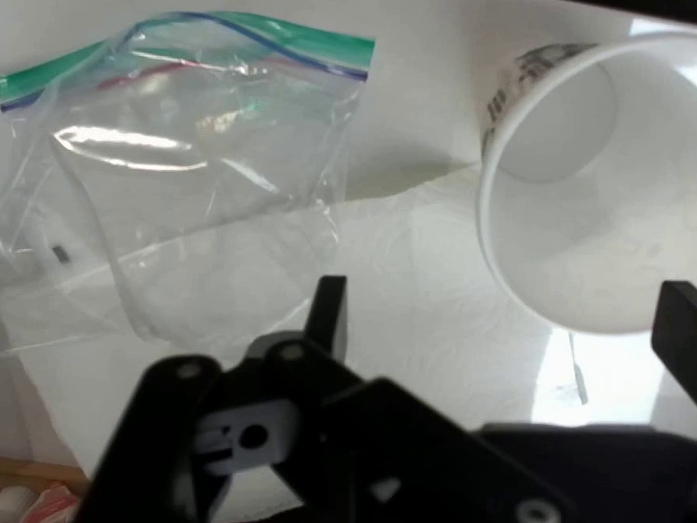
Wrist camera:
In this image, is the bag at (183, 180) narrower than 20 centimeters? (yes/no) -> Yes
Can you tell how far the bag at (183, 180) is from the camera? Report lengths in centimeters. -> 27.5 centimeters
